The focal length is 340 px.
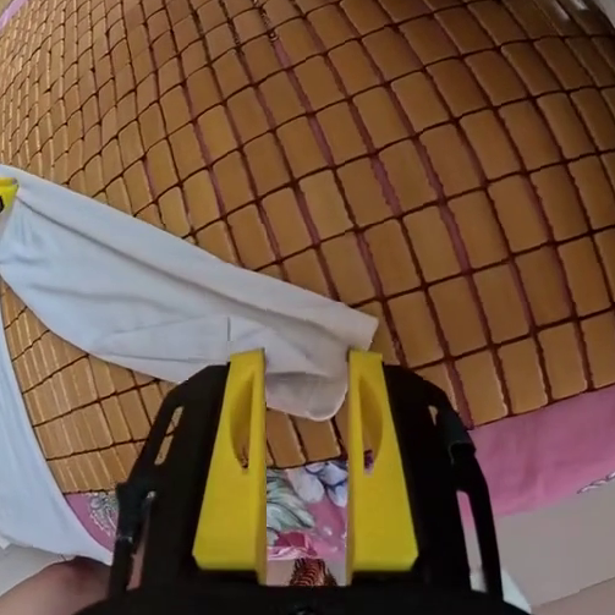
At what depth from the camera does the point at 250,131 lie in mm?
203

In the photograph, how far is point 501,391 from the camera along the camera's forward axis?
16.2 centimetres

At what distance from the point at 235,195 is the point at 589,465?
0.903ft

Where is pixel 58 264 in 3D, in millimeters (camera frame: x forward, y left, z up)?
(263, 224, 44)

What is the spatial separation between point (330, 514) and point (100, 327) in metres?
0.23

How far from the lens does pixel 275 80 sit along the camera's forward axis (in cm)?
19.7

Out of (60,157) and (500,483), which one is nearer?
(500,483)

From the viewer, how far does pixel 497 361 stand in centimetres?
16.3

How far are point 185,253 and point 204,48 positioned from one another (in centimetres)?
16.3

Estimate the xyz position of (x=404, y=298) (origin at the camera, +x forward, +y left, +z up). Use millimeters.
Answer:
(178, -51, 5)

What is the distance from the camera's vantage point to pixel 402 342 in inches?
7.02

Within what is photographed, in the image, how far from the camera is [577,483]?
15.4cm

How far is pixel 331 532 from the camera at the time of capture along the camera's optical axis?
200 mm

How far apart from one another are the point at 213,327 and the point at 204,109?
0.494ft

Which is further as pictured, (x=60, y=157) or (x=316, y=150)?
(x=60, y=157)

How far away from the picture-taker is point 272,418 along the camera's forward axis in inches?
8.07

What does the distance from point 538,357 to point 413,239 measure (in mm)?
92

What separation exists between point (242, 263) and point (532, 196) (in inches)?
6.63

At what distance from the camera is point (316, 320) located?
0.19 m

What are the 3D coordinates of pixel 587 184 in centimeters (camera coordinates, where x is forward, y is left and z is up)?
(14.3, -14.9, 7.1)

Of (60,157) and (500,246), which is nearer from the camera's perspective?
(500,246)
